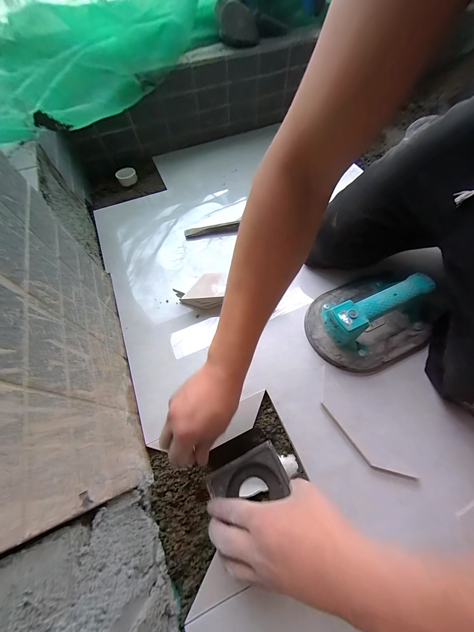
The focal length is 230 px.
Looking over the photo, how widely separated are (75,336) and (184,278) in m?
0.255

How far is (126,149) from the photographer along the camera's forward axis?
27.11 inches

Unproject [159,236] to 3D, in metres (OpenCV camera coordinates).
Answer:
(-0.288, -0.295, 0.847)

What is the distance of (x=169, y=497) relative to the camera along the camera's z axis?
31.9 centimetres

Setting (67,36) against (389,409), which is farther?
(67,36)

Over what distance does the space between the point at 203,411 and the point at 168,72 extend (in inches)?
32.89

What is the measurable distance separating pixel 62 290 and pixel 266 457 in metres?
0.345

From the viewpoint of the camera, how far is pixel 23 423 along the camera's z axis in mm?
166

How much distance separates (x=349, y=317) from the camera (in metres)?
0.349

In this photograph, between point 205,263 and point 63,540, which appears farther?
point 205,263

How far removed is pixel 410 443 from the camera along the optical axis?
0.335 metres

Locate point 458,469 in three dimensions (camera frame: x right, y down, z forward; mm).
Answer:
(305, 212, 315)

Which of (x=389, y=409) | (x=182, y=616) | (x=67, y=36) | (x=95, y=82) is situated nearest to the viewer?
(x=182, y=616)

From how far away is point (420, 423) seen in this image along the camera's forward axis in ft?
1.151

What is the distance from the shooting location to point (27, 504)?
147mm

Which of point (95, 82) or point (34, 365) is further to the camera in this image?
point (95, 82)

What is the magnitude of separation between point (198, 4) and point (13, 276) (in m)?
0.874

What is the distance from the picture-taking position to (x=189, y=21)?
0.609 meters

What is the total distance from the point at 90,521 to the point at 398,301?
47.0 cm

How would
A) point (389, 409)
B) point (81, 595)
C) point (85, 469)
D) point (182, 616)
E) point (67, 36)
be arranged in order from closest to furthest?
point (81, 595)
point (85, 469)
point (182, 616)
point (389, 409)
point (67, 36)

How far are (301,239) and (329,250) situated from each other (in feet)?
0.630

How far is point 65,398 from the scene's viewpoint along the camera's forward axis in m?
0.220

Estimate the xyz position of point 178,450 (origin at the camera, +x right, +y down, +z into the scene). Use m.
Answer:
(-0.066, 0.153, 0.260)
